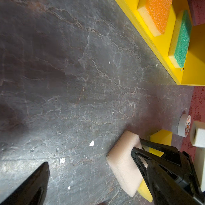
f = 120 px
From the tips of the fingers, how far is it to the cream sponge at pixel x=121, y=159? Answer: 119 millimetres
